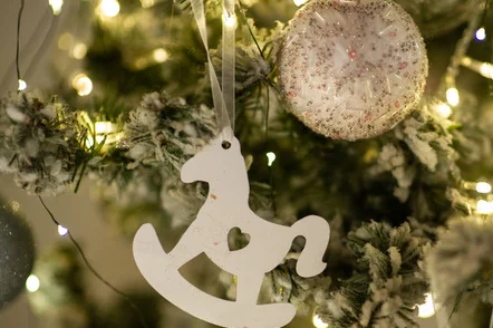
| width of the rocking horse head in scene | 3.3 centimeters |
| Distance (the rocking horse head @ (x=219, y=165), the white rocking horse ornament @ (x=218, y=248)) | 4.3 centimeters |
